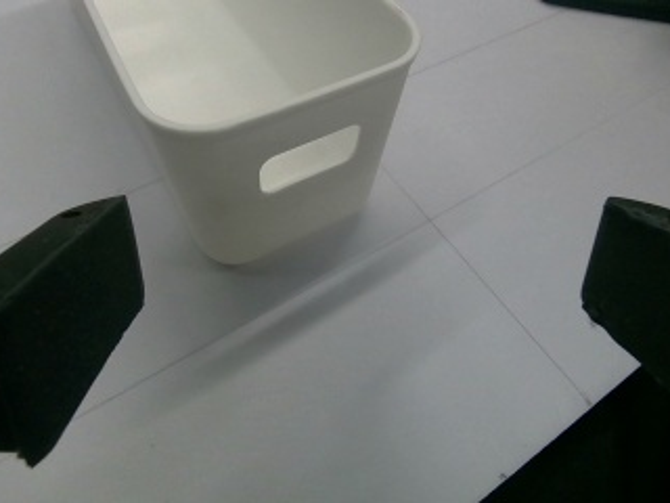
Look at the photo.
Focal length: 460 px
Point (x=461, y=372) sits 19cm from the camera.
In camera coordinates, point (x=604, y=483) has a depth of 17cm.
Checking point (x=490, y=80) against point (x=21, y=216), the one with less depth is point (x=21, y=216).
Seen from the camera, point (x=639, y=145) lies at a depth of 27cm.
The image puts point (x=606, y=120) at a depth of 28cm.
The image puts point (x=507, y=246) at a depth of 23cm.
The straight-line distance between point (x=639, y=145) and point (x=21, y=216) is 34cm.
